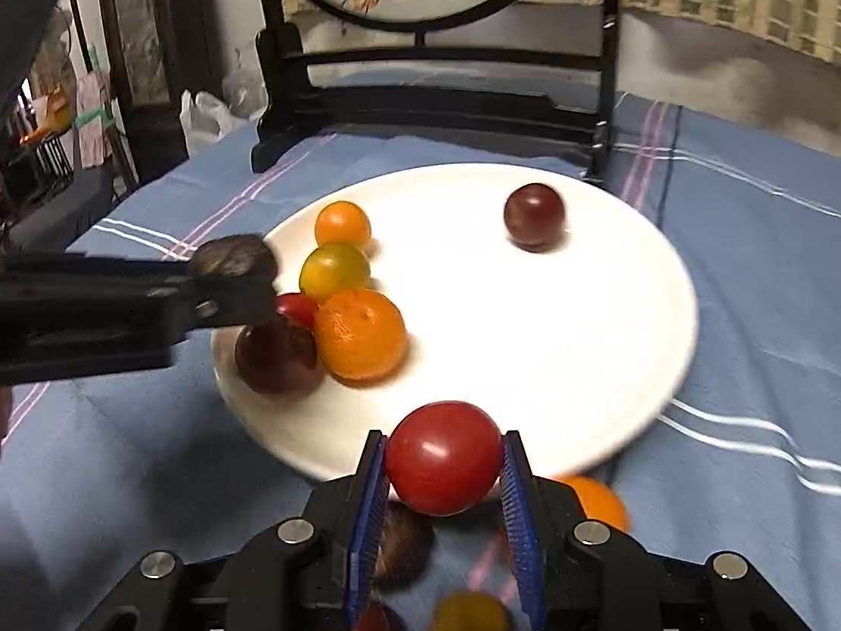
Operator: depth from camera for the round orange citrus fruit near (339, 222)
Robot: approx. 28.0 cm
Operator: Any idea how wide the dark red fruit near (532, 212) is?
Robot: approx. 3.9 cm
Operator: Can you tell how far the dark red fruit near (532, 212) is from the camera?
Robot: approx. 27.4 cm
